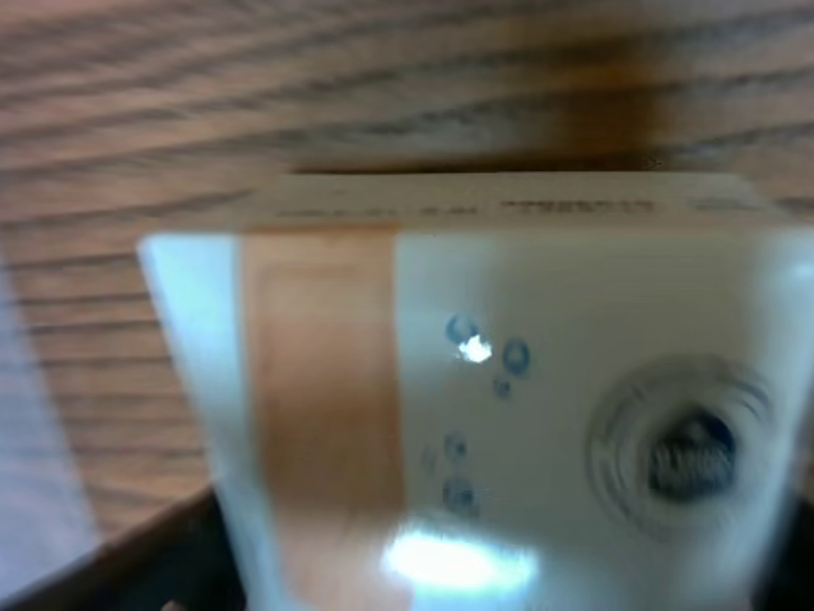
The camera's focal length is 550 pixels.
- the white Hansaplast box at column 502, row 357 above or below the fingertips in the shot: above
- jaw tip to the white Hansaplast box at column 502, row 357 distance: 4.4 cm
